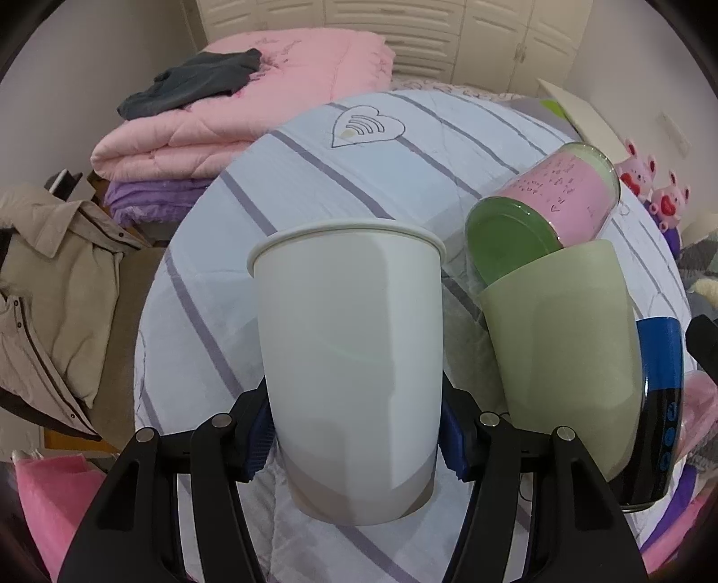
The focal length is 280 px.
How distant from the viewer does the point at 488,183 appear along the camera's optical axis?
0.181 meters

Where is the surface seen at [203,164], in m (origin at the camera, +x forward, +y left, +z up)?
(0.595, 0.393, 0.343)

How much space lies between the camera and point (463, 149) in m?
0.196

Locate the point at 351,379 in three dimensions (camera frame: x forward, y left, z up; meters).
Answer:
(0.073, 0.000, -0.023)

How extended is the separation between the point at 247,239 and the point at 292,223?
3.0cm

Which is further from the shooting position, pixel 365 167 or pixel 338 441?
pixel 365 167

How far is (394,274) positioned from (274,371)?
47 mm

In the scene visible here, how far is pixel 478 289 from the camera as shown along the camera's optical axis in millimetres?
151

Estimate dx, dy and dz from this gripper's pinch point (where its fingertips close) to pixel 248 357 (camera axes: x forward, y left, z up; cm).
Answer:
(0.5, 5.4, 0.2)

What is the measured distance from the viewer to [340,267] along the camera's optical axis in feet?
0.243

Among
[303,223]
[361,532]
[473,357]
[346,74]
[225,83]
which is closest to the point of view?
[361,532]

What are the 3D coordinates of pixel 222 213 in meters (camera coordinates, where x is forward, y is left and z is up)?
(0.173, 0.091, 0.057)

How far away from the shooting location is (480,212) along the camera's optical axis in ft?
0.402

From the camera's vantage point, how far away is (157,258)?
19.78 inches

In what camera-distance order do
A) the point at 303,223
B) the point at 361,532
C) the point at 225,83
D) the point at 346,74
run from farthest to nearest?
1. the point at 346,74
2. the point at 225,83
3. the point at 303,223
4. the point at 361,532

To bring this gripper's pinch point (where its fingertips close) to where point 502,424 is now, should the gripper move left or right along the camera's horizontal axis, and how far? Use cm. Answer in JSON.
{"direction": "right", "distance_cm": 4.8}

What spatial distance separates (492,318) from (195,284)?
6.54 inches

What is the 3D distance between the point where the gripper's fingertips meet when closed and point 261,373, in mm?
47

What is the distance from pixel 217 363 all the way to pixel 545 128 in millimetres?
395

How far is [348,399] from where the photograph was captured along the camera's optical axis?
73mm

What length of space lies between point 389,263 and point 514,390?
0.264ft

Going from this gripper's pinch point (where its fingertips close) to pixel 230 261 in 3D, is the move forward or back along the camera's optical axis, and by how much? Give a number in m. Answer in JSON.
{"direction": "forward", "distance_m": 0.027}

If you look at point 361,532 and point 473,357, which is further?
point 473,357

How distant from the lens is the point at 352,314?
0.073 meters

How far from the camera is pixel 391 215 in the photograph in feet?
0.550

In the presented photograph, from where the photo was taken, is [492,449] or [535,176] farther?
[535,176]
